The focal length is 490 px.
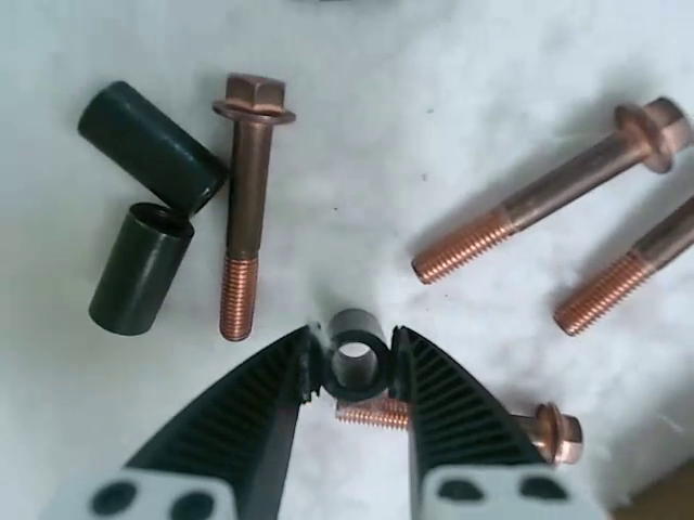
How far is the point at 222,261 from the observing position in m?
0.15

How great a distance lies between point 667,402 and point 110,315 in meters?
0.18

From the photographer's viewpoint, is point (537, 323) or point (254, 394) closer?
point (254, 394)

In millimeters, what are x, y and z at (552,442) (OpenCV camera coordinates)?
(61, 57, 153)

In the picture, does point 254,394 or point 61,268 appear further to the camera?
point 61,268

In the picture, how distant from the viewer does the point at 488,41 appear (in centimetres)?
12.9

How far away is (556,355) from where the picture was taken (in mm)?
160

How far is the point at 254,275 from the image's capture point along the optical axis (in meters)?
0.15

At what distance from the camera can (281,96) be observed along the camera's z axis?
127mm

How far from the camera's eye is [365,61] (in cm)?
13.0

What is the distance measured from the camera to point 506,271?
0.15 m

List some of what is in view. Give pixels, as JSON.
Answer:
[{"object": "short black cylindrical sleeve", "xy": [358, 359]}]

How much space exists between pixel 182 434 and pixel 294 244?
70 millimetres

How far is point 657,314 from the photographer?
0.15m

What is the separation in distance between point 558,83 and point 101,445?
7.38 inches

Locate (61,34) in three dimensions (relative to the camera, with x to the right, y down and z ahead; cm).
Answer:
(-7.8, -5.9, 12.8)

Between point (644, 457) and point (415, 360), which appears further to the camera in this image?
point (644, 457)

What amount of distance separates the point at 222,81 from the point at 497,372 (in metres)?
0.12
